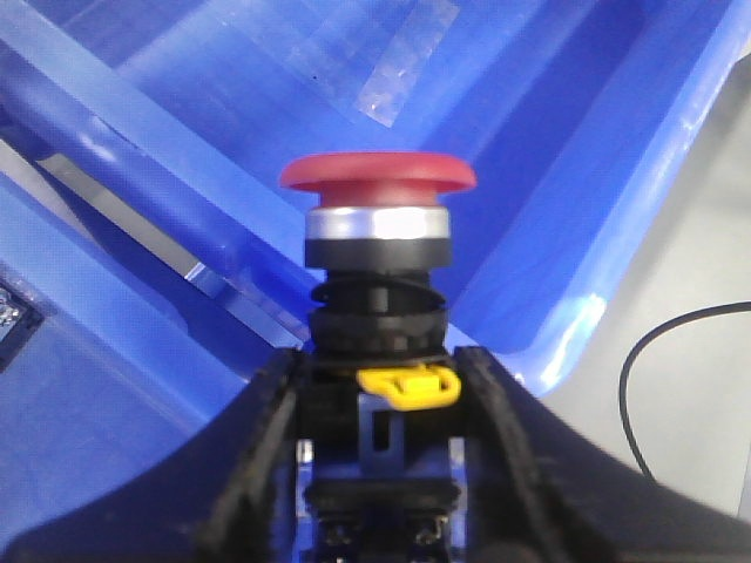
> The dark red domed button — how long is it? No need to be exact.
About 4 centimeters.
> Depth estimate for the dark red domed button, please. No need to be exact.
About 10 centimeters.
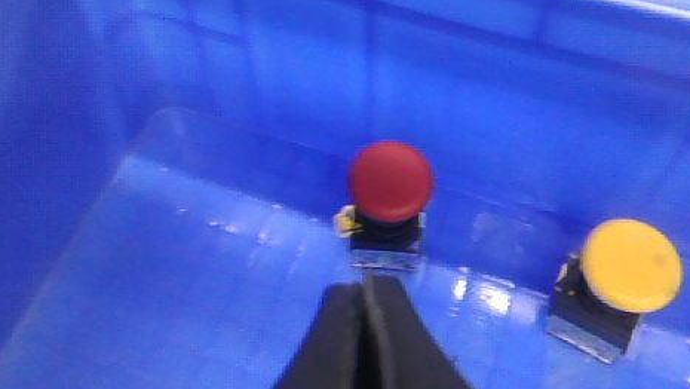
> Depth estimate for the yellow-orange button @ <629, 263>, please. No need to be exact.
About 29 centimeters.
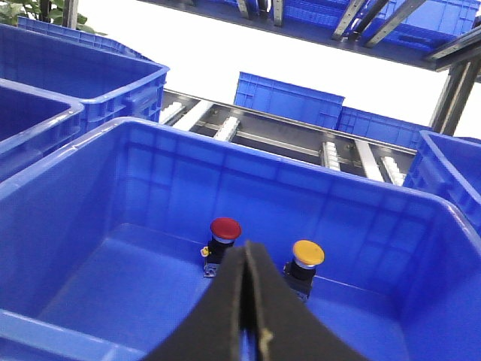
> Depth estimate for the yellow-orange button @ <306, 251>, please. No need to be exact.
About 44 centimeters.
